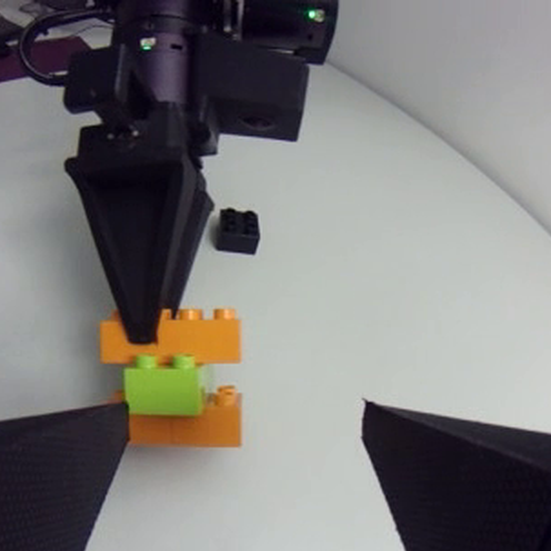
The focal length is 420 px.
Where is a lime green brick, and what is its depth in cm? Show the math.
Pixel: (170, 386)
Edge pixels: (124, 385), (206, 385)
Size in the image = 206 − 124 = 82 px
Real size ≈ 3.4 cm
Depth = focal length × real size / size in the image = 420 × 3.4 / 82 = 17.4 cm
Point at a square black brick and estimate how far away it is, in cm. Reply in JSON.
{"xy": [237, 230], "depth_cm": 31.8}
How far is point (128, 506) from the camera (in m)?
0.19
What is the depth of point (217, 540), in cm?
18.7
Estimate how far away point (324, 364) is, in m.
0.28
